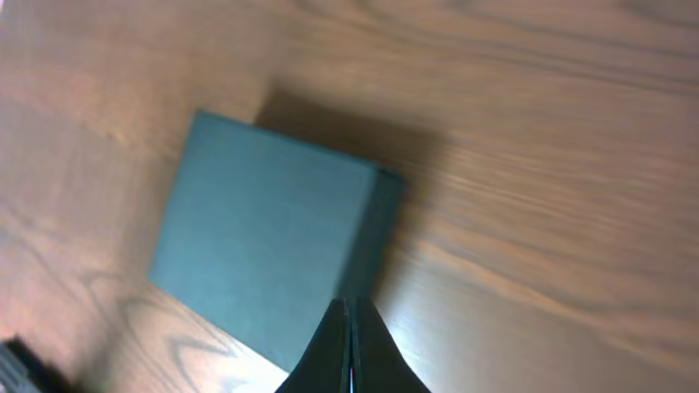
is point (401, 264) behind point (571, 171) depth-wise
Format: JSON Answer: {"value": true}
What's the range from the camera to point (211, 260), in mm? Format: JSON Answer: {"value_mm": 322}
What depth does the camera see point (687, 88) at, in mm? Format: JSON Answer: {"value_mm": 255}
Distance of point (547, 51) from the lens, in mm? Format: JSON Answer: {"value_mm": 295}
